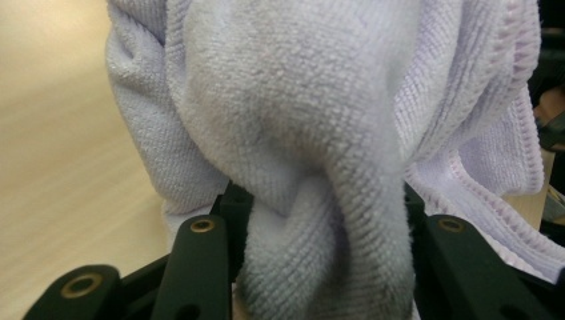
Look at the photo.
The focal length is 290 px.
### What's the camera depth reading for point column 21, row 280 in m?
0.15 m or so.

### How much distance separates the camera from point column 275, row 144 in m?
It's 0.07 m away.

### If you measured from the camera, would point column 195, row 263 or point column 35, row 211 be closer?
That would be point column 195, row 263.

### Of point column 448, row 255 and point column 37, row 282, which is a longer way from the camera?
It would be point column 37, row 282.

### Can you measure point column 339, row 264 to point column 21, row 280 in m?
They're about 0.17 m apart.

